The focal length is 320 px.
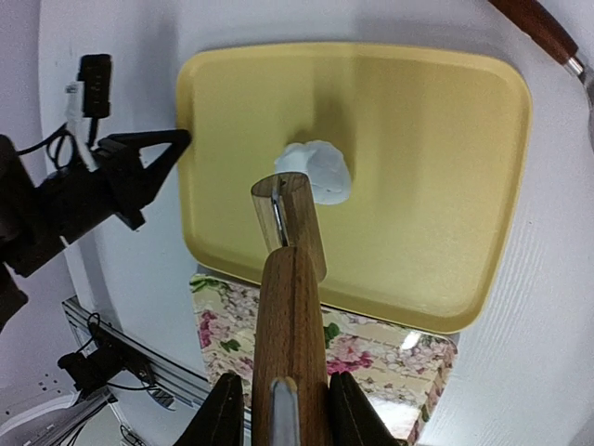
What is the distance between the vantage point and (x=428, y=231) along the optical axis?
23.7cm

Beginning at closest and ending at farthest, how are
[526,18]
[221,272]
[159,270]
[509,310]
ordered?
[526,18] → [509,310] → [221,272] → [159,270]

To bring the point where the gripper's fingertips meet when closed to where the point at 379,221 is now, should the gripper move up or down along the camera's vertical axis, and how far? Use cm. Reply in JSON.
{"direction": "up", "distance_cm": 5.3}

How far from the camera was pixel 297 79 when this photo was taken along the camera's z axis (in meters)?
0.24

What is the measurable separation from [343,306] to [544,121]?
9.04 inches

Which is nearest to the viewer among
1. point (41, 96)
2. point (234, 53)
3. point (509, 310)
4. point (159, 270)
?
point (509, 310)

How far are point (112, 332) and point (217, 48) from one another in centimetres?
55.4

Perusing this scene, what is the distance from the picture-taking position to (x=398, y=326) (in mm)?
268

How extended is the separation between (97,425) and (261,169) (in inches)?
35.67

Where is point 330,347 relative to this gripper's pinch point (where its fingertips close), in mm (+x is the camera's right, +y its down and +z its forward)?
(40, 77, 219)

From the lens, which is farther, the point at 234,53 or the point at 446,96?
the point at 234,53

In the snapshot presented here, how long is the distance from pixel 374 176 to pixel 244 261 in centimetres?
16.2

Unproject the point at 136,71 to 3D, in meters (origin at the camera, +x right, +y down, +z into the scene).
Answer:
(-0.182, -0.181, 0.320)

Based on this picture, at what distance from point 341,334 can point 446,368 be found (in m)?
0.11

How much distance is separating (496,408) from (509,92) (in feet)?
1.00

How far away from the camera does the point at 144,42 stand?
303 millimetres

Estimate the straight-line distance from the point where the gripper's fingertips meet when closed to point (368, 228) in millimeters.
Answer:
182

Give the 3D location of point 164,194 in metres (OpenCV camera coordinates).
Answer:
(-0.148, -0.034, 0.356)

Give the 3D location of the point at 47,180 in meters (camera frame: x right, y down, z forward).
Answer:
(-0.207, -0.037, 0.218)

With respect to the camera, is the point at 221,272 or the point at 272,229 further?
the point at 221,272

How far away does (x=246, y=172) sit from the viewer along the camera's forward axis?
293 millimetres

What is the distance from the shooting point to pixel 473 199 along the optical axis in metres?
0.21

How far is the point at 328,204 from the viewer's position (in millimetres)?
268

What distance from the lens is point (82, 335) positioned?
621 millimetres

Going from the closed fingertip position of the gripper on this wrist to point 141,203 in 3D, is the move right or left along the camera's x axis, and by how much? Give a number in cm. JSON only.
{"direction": "left", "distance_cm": 13.1}

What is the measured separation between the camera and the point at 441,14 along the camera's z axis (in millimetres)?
180

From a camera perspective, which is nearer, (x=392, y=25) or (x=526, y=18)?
(x=526, y=18)
